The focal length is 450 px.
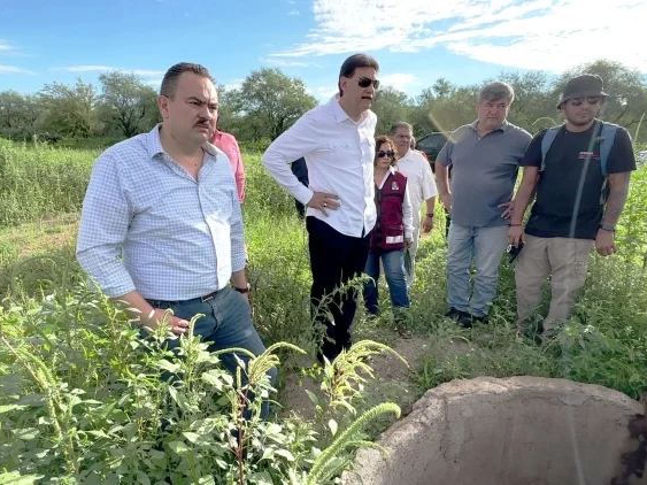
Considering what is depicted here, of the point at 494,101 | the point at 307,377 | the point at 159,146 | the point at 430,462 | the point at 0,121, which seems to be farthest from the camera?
the point at 0,121

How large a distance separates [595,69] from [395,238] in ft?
126

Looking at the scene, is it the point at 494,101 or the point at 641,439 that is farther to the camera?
the point at 494,101

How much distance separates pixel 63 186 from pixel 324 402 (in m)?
10.0

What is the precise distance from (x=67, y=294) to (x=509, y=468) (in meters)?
2.33

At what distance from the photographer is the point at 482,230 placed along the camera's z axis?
371cm

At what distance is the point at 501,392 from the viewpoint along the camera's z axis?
2.32 metres

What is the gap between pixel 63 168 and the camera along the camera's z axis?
10.4 metres

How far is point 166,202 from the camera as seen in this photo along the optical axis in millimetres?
1783

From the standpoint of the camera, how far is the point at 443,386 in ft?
7.65

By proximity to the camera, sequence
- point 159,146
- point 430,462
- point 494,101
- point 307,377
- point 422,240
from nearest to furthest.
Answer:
point 159,146, point 430,462, point 307,377, point 494,101, point 422,240

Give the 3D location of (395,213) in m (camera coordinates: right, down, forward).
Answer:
(0.63, -0.26, 3.96)

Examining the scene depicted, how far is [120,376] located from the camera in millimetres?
1379

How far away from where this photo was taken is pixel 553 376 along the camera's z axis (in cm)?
271

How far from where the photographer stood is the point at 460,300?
3951 mm

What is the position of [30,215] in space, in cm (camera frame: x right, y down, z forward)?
(-569, -52, 863)

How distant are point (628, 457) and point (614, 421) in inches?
8.1

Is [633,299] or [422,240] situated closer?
[633,299]

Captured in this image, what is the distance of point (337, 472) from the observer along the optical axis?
161 centimetres

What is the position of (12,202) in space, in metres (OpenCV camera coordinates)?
(-5.82, -0.74, 8.30)

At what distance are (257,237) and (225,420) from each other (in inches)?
168

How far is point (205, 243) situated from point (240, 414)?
827 mm
